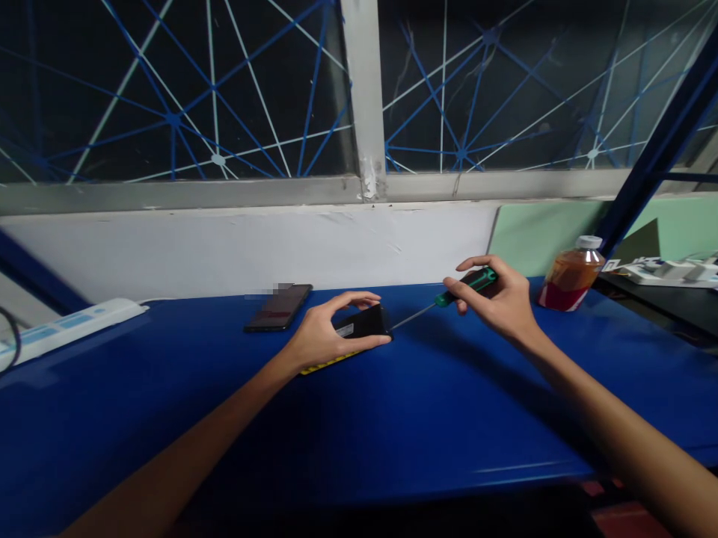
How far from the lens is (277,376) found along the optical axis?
252mm

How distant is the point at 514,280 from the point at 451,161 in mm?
411

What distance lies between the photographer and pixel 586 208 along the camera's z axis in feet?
1.319

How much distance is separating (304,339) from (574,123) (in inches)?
27.93

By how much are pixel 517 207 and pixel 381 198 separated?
273 mm

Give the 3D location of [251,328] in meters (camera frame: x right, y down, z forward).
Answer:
(-0.180, 0.133, 0.430)

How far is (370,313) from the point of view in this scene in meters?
0.336

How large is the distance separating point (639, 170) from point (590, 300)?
1.345 ft

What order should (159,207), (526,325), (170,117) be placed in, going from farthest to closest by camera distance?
1. (159,207)
2. (170,117)
3. (526,325)

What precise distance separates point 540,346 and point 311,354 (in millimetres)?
230

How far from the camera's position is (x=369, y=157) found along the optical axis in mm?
428

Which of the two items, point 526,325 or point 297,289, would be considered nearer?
point 526,325

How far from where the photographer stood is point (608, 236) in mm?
415

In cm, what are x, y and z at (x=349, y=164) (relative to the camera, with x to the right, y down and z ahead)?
(-1.7, -27.2, 45.5)

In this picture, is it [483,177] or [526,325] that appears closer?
[526,325]

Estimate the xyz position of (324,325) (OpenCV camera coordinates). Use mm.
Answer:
(-36, 83, 267)

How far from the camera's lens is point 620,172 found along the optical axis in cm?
45.1

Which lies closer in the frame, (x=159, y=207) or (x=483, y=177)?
(x=483, y=177)

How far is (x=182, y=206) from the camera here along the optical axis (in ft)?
1.703

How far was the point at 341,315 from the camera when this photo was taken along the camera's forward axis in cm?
36.4

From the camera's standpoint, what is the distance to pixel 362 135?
0.406 metres

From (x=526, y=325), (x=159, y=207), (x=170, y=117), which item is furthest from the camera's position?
(x=159, y=207)

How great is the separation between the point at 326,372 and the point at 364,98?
55.8 centimetres
